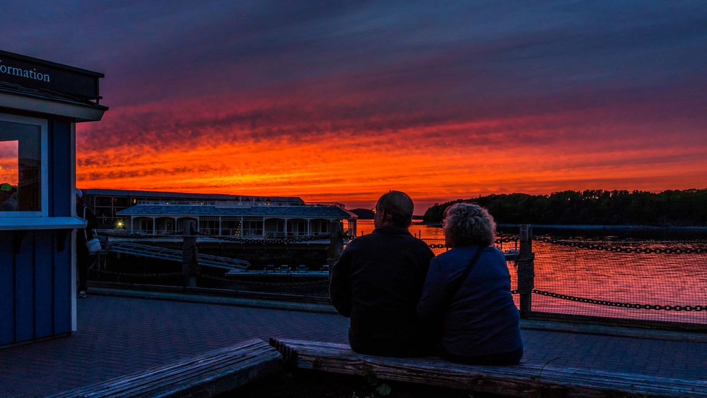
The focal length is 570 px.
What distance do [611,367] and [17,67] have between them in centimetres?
759

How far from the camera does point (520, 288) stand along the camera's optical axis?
353 inches

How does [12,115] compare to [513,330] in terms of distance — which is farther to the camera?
[12,115]

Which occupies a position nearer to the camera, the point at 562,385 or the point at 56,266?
the point at 562,385

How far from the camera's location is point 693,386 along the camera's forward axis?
327 centimetres

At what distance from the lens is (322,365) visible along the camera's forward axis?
13.5ft

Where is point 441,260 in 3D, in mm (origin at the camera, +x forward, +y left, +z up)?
(3648, -565, -394)

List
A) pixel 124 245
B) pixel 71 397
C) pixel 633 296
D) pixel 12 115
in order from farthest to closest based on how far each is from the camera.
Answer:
pixel 124 245 → pixel 633 296 → pixel 12 115 → pixel 71 397

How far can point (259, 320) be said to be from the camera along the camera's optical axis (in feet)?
29.4

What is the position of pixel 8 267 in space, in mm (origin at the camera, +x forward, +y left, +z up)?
(6617, 4044, -799)

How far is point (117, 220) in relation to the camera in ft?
246

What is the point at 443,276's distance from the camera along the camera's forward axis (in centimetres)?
364

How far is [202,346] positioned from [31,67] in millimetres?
3954

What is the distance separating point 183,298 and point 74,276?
3955 mm

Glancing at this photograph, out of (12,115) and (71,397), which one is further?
(12,115)

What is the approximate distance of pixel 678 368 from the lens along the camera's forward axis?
242 inches

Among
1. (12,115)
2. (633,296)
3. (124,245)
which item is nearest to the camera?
(12,115)

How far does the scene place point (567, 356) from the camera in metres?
6.68

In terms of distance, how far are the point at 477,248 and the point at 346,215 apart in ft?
177

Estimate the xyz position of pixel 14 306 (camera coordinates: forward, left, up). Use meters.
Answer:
(6.71, 4.02, -1.27)

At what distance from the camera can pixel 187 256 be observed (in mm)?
11680

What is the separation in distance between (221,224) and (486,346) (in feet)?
190

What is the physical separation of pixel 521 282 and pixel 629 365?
277 centimetres
